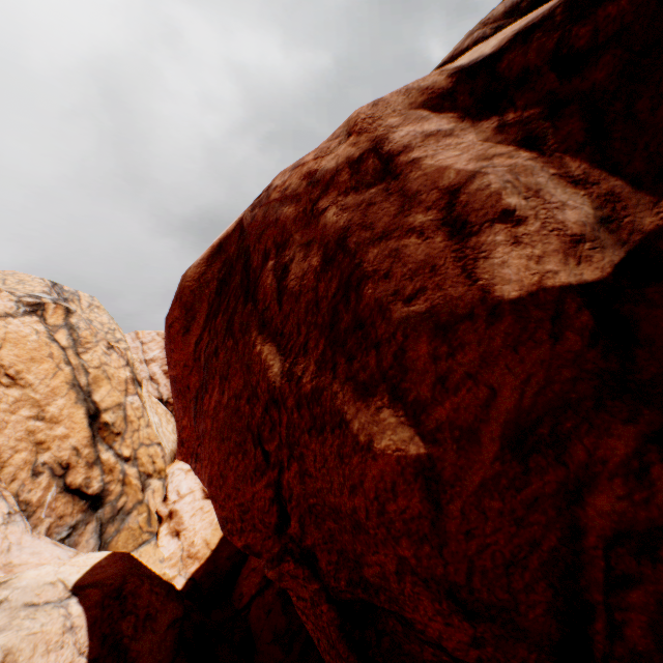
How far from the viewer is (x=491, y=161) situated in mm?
3879

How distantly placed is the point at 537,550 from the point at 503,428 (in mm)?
1114

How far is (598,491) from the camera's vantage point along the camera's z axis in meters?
2.72

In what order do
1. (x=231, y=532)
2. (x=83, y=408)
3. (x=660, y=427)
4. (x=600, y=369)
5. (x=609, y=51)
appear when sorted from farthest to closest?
(x=83, y=408)
(x=231, y=532)
(x=609, y=51)
(x=600, y=369)
(x=660, y=427)

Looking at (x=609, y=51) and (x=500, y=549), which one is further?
(x=609, y=51)

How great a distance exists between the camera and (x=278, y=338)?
511 centimetres

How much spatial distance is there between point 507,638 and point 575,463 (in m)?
1.87

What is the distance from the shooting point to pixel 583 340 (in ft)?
9.70

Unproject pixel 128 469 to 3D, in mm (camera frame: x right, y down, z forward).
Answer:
(-13975, 9543, 22875)

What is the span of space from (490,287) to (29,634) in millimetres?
10945

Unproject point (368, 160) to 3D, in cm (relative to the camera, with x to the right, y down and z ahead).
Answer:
(54, -253, 489)

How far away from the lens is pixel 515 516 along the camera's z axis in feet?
9.98

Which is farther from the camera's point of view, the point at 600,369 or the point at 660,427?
the point at 600,369

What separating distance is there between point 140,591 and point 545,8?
1428 cm

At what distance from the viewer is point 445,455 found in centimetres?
327

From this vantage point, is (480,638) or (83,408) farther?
(83,408)

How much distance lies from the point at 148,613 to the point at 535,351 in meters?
11.5

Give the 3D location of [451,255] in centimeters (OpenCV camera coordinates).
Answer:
(130, -83, 360)

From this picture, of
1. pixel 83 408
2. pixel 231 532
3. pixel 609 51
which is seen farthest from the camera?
pixel 83 408

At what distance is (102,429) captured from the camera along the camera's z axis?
2195 centimetres

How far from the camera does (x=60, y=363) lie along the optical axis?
20688 millimetres

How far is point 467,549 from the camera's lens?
3240 mm

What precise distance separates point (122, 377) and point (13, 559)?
48.9 ft
